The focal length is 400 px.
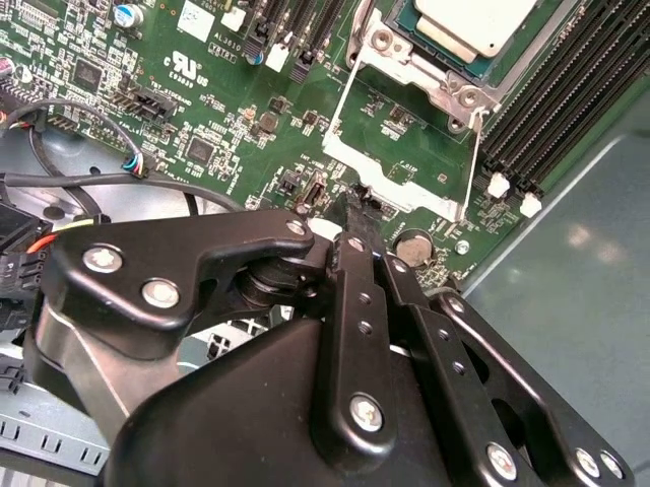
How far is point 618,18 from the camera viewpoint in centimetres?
16.3

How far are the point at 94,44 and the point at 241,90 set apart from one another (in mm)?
66

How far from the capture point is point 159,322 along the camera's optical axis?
0.217ft

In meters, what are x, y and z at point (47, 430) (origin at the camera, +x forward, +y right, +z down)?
(0.185, -0.129, 0.088)

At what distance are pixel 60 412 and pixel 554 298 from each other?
0.252m

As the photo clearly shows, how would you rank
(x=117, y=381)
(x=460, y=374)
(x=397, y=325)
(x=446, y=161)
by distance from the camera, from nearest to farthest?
(x=117, y=381) < (x=460, y=374) < (x=397, y=325) < (x=446, y=161)

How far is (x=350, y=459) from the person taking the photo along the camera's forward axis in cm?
5.9

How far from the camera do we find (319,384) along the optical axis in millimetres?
71

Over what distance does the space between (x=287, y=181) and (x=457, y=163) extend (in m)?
0.085

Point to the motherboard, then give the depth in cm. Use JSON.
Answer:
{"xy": [204, 100], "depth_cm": 18.6}

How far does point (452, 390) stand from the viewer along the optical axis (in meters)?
0.078

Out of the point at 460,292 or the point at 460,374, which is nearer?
the point at 460,374

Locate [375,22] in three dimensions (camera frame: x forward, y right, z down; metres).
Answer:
(0.163, 0.021, -0.089)

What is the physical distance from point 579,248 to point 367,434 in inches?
6.99

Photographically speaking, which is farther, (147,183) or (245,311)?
(147,183)

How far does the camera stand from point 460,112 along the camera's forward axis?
182 mm

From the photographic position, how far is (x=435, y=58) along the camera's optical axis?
0.171 metres

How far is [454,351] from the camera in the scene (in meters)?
0.091
